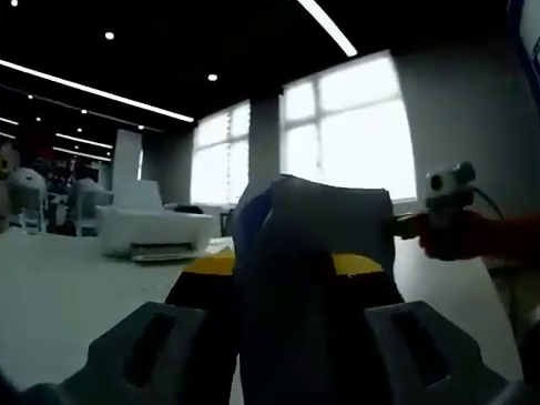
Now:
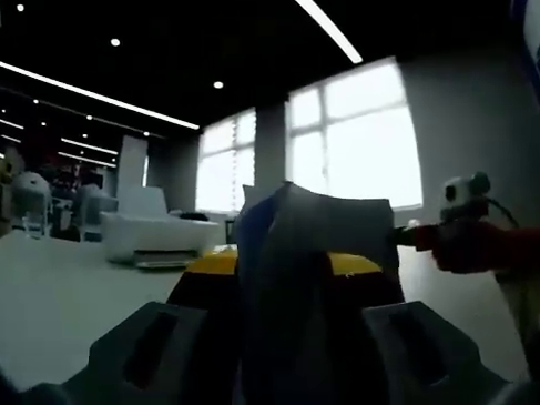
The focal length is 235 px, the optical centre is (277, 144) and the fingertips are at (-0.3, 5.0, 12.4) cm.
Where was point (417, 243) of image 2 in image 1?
[407, 234]
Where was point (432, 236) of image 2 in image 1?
[426, 227]
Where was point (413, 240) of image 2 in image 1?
[410, 232]
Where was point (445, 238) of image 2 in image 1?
[435, 227]
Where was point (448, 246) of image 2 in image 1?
[438, 238]
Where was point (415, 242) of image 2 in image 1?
[410, 233]
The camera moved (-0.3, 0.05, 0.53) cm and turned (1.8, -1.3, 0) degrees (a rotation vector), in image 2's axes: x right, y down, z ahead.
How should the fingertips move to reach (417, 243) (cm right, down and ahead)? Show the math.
In image 1: (407, 234)
Lens distortion: too large to triangulate
Estimated depth ≈ 24.1 cm
Right of the camera ≈ 17.9 cm
Down from the camera ≈ 12.7 cm
From the fingertips = (right, down, depth) − fingertips = (17.9, 12.7, 24.1) − (-0.3, 5.0, 12.4) = (18.2, 7.7, 11.7) cm
Would closing now pinch that exact spot? no
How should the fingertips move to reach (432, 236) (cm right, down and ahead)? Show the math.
In image 1: (426, 227)
Lens distortion: too large to triangulate
Estimated depth ≈ 24.2 cm
Right of the camera ≈ 20.5 cm
Down from the camera ≈ 12.2 cm
From the fingertips = (right, down, depth) − fingertips = (20.5, 12.2, 24.2) − (-0.3, 5.0, 12.4) = (20.8, 7.2, 11.8) cm
Would closing now pinch that exact spot? no
